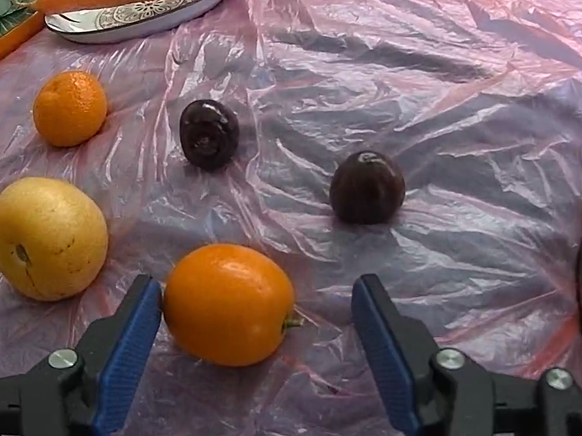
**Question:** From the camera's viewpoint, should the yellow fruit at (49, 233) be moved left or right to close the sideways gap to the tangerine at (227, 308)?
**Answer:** right

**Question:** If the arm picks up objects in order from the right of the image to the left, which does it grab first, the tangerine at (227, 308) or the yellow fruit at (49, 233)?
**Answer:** the tangerine

